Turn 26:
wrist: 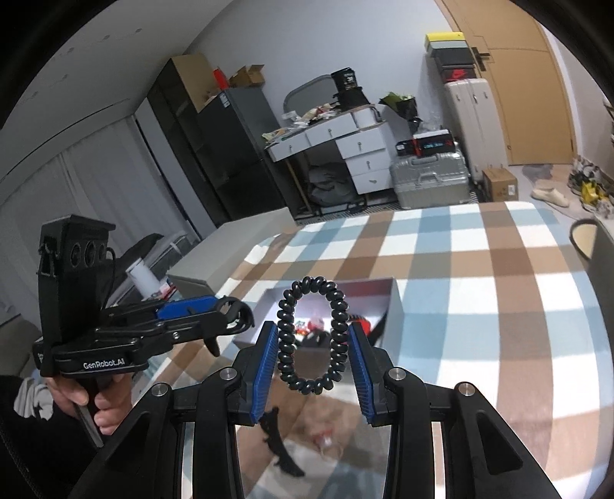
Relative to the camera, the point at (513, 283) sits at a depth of 22.2cm.
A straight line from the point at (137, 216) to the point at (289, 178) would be 231.1cm long.
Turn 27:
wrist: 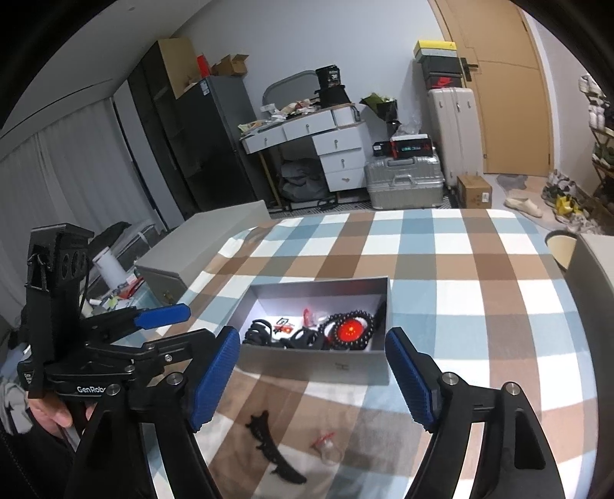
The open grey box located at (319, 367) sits 21.2cm from the camera.
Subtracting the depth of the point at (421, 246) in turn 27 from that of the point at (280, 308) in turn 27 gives -4.9cm.
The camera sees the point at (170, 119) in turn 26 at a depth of 201.7cm.
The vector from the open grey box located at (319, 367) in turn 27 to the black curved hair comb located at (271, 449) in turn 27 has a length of 10.2cm.
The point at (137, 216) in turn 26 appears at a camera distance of 259.5cm.
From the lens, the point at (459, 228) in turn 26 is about 36.0cm away.
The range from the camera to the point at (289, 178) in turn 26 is 211.4cm.
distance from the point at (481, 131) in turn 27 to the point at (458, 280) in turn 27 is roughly 196.5cm
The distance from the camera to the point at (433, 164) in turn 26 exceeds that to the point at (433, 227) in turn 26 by 73.5cm.
